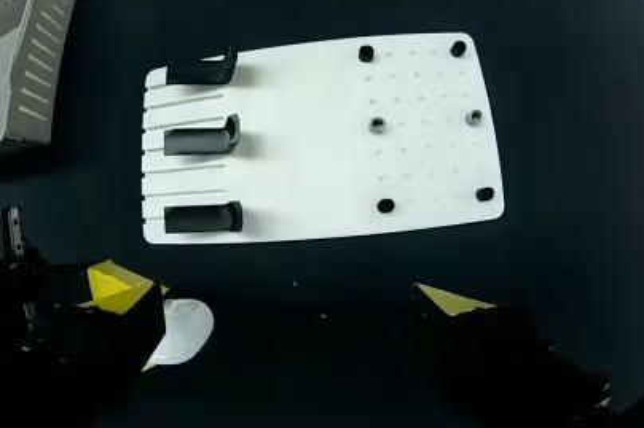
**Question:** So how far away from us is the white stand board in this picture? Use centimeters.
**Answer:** 25.4 centimeters

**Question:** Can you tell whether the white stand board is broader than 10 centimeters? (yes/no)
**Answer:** yes

